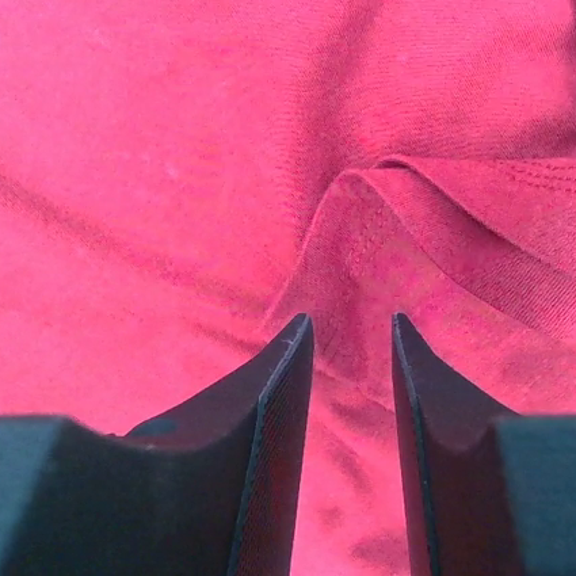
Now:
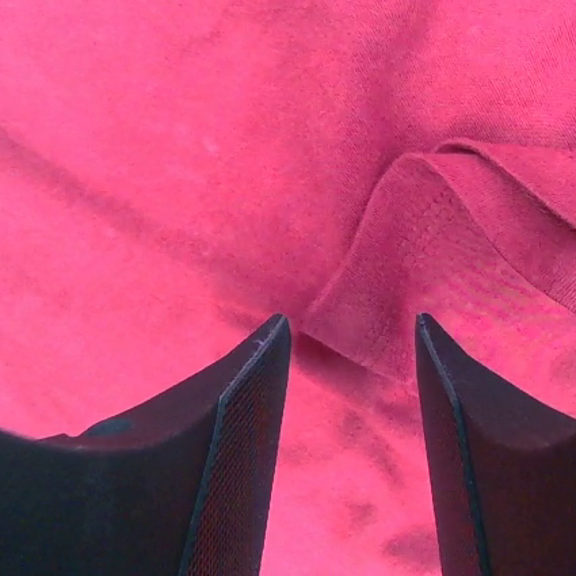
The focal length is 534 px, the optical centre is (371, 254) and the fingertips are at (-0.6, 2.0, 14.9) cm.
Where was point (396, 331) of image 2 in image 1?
[347, 336]
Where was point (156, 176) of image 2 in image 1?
[124, 200]
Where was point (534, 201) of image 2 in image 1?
[457, 207]
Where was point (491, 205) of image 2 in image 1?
[420, 213]
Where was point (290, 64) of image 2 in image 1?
[238, 94]
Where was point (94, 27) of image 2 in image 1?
[65, 70]
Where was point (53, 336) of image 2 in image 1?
[35, 351]
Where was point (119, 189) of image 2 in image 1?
[91, 211]
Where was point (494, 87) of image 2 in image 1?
[424, 108]
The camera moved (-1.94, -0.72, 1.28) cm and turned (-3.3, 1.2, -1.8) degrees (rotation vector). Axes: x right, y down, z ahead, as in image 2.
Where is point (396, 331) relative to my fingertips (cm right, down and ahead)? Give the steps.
In image 1: (347, 336)
Lens distortion: small
Corrected for the turn = (347, 336) rotated by (3.3, -1.2, 1.8) degrees = (334, 304)
Disparity in x = 334 - 396 = -62 px
Pixels from centre = 334 - 371 = -37 px
Depth = (focal length · move right - pixels from centre · move ahead) / disparity = (534 · (-1.94) - (-37) · 1.28) / (-62) = (-1035.96 - (-47.36)) / (-62) = -988.6 / (-62) = 15.9 cm
Right of the camera = (x - centre x) · depth / focal length = (396 - 371) · 15.9 / 534 = 0.7 cm
Down from the camera = (y - centre y) · depth / focal length = (331 - 254) · 15.9 / 534 = 2.3 cm
From the fingertips = (right, down, depth) - fingertips = (0.7, 2.3, 15.9) - (-0.6, 2.0, 14.9) = (1.3, 0.3, 1.0) cm
Is that point where the fingertips would close? maybe
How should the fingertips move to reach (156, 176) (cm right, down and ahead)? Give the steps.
In image 1: (124, 200)
Lens distortion: small
Corrected for the turn = (124, 200) rotated by (3.3, -1.2, 1.8) degrees = (111, 160)
Disparity in x = 111 - 156 = -45 px
Pixels from centre = 111 - 371 = -260 px
Depth = (focal length · move right - pixels from centre · move ahead) / disparity = (534 · (-1.94) - (-260) · 1.28) / (-45) = (-1035.96 - (-332.8)) / (-45) = -703.16 / (-45) = 15.6 cm
Right of the camera = (x - centre x) · depth / focal length = (156 - 371) · 15.6 / 534 = -6.3 cm
Down from the camera = (y - centre y) · depth / focal length = (176 - 254) · 15.6 / 534 = -2.3 cm
From the fingertips = (right, down, depth) - fingertips = (-6.3, -2.3, 15.6) - (-0.6, 2.0, 14.9) = (-5.7, -4.3, 0.7) cm
Is that point where the fingertips would close? no
